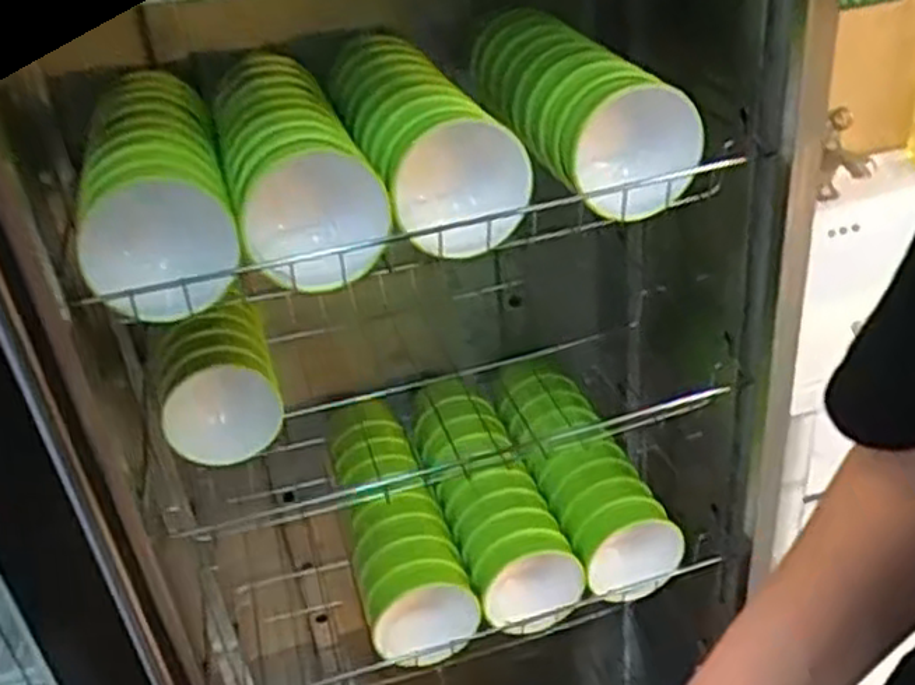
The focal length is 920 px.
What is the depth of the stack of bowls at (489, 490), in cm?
105.6
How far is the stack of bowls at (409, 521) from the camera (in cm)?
105.6
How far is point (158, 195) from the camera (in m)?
0.737
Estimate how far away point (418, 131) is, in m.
0.779
